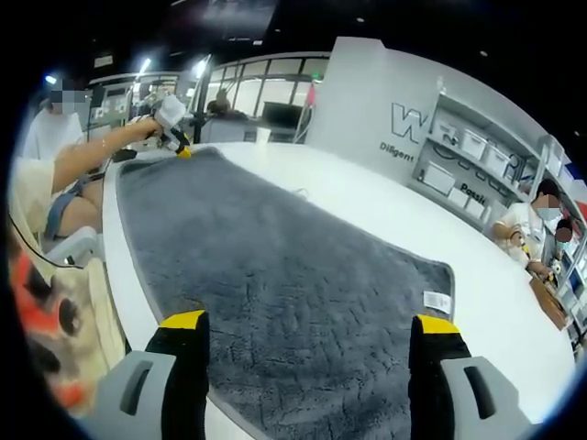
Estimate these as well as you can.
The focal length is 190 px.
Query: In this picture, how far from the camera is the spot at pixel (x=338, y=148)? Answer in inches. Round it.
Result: Roughly 106in
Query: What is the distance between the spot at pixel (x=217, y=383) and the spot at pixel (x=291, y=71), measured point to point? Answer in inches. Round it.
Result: Roughly 178in
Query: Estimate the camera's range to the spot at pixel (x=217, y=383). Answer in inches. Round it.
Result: Roughly 4in
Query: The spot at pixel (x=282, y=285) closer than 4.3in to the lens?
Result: No
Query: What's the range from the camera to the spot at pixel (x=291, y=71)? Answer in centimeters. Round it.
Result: Roughly 308cm
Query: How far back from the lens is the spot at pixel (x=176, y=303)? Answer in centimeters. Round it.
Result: Roughly 14cm
